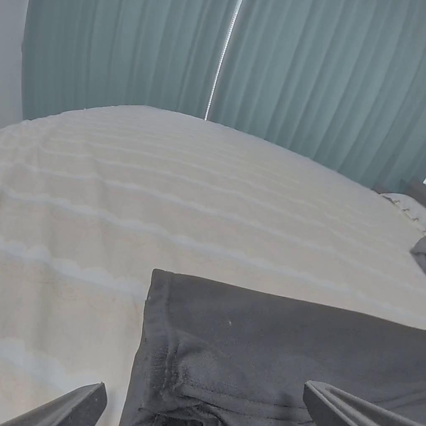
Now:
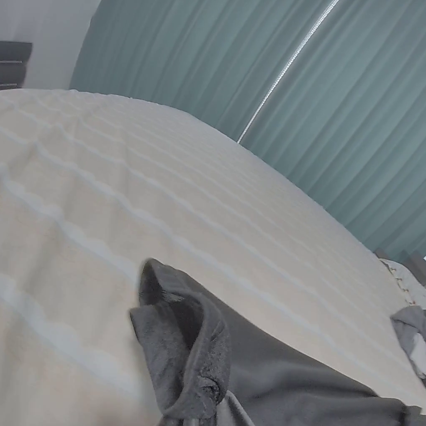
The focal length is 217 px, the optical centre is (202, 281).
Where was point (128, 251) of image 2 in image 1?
[129, 269]
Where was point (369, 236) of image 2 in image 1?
[363, 174]
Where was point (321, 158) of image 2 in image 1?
[292, 110]
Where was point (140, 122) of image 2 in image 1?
[101, 130]
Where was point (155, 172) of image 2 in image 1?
[132, 175]
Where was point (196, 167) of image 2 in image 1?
[172, 156]
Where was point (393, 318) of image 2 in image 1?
[414, 251]
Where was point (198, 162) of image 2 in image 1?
[172, 151]
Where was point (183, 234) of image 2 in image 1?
[181, 231]
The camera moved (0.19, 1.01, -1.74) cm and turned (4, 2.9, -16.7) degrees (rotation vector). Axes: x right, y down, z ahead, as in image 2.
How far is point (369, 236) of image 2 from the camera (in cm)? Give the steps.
In image 1: (363, 174)
Lens distortion: too large to triangulate
Depth by eye ≈ 139.1 cm
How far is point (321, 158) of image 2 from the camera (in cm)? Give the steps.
In image 1: (292, 110)
Lens distortion: too large to triangulate
Depth by eye ≈ 121.9 cm
